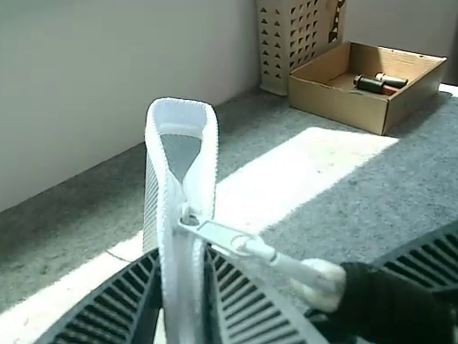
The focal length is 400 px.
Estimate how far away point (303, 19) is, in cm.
56.6
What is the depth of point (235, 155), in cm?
52.1
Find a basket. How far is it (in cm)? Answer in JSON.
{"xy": [296, 32], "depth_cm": 57.4}
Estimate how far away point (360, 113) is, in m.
0.511
